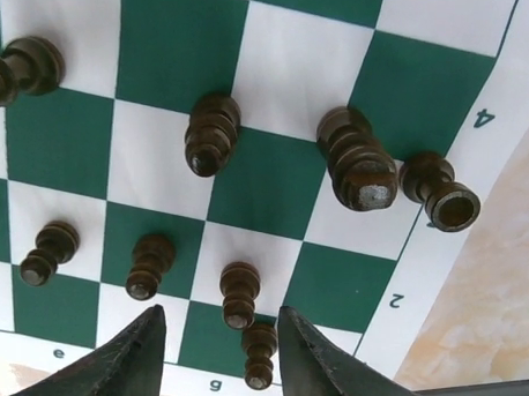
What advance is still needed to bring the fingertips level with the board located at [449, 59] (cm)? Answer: 5.1
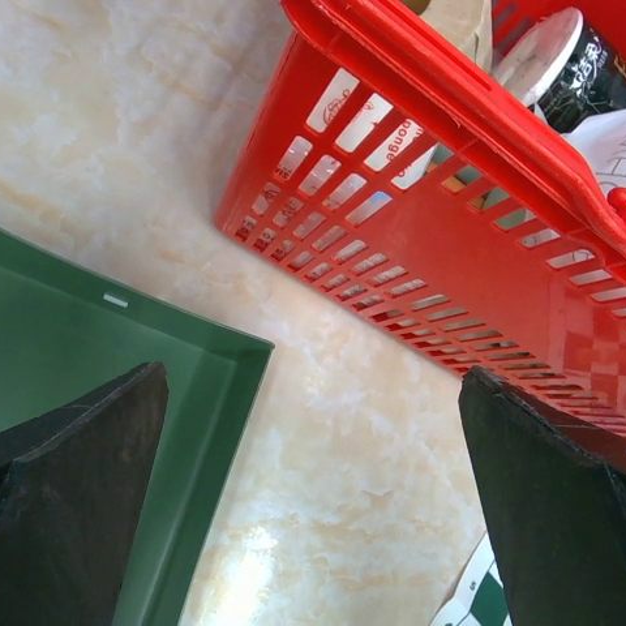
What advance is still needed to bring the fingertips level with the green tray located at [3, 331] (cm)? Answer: 10.0
